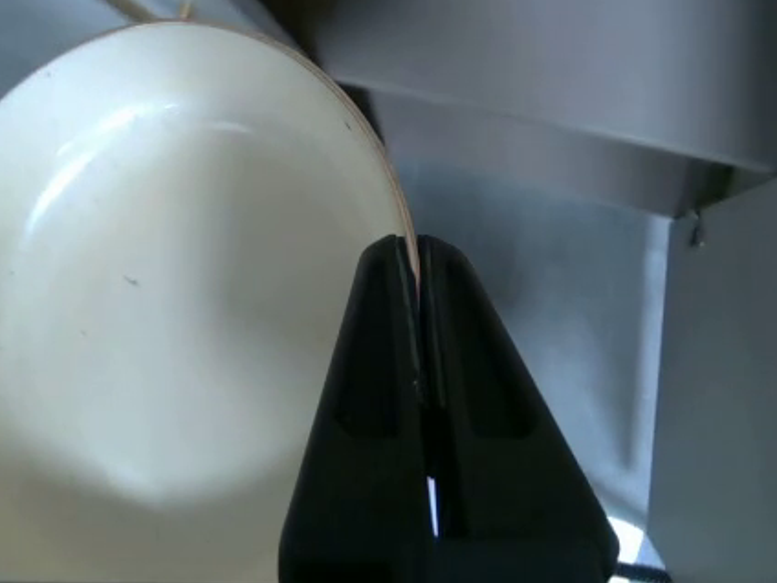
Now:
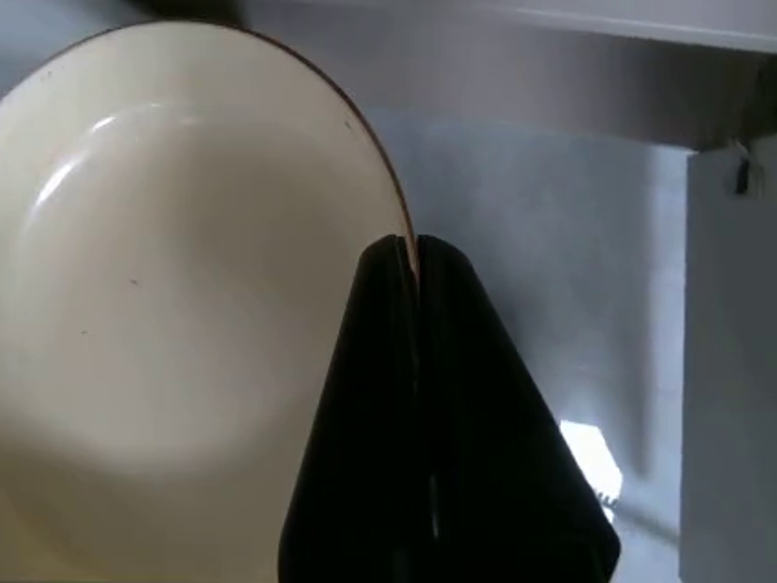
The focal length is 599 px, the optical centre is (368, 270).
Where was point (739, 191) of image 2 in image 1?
[691, 244]
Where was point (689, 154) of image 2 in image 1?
[670, 222]
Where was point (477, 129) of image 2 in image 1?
[522, 193]
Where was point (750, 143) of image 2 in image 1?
[699, 212]
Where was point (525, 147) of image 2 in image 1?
[555, 209]
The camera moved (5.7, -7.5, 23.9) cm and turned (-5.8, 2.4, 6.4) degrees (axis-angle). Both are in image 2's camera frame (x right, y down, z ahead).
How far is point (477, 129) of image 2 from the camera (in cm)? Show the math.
Match in image 1: (522, 193)
Lens distortion: small
With the camera's turn undone = (522, 193) rotated by (5.8, -2.4, -6.4) degrees = (485, 116)
Parallax in y = 116 - 129 = -13 px
Pixels from centre = 116 - 270 = -154 px
Depth = (focal length * move down - pixels from centre * move ahead) / parallax = (599 * (-7.5) - (-154) * 23.9) / (-13) = (-4492.5 - (-3680.6)) / (-13) = -811.9 / (-13) = 62.5 cm
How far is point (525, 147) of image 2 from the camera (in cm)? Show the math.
Match in image 1: (555, 209)
Lens distortion: small
With the camera's turn undone = (555, 209) rotated by (5.8, -2.4, -6.4) degrees = (519, 129)
Parallax in y = 129 - 147 = -18 px
Pixels from centre = 129 - 270 = -141 px
Depth = (focal length * move down - pixels from centre * move ahead) / parallax = (599 * (-7.5) - (-141) * 23.9) / (-18) = (-4492.5 - (-3369.9)) / (-18) = -1122.6 / (-18) = 62.4 cm
